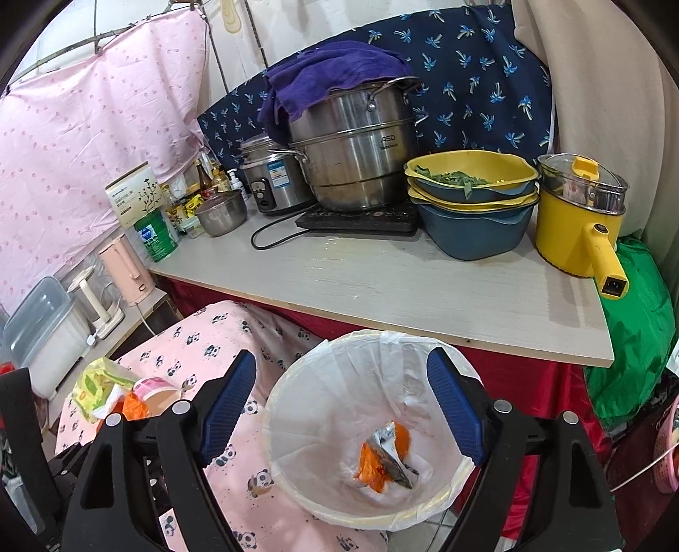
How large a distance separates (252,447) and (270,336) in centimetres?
30.8

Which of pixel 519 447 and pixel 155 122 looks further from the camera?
pixel 155 122

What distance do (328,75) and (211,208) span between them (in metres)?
0.588

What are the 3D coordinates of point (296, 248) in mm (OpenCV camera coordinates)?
(-100, -83, 578)

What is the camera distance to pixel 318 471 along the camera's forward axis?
0.305 m

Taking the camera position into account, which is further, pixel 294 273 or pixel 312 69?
pixel 294 273

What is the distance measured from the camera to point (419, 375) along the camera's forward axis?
34.1 centimetres

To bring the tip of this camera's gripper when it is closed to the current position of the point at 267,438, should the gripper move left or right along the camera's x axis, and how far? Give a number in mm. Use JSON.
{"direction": "left", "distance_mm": 84}

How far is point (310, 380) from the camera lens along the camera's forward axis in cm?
34.9

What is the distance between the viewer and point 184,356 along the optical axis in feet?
1.380

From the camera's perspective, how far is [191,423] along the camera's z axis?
0.068 meters

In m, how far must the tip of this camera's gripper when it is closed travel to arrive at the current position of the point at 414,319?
0.224

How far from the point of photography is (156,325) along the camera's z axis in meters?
0.716

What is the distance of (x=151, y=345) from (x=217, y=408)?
57.0cm

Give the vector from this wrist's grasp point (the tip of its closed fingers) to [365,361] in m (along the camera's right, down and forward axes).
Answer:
(0.033, 0.073, 0.241)

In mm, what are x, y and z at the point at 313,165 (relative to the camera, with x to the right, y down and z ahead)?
(-56, -242, 491)

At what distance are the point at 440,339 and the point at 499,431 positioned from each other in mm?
254

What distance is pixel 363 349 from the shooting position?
360 mm

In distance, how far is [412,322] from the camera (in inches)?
12.94

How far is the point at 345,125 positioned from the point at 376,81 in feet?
0.335

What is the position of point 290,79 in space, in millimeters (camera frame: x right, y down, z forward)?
(-88, -362, 351)

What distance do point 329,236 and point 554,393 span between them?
595 mm

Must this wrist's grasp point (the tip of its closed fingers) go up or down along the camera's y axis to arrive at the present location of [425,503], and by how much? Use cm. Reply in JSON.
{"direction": "down", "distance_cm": 15.5}

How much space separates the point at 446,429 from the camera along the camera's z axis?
0.327 metres

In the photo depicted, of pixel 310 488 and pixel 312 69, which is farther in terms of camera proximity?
pixel 312 69

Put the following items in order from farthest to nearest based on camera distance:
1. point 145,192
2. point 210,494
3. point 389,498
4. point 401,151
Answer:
point 145,192 > point 401,151 > point 389,498 > point 210,494

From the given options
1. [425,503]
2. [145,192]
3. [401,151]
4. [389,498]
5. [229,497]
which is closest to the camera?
[425,503]
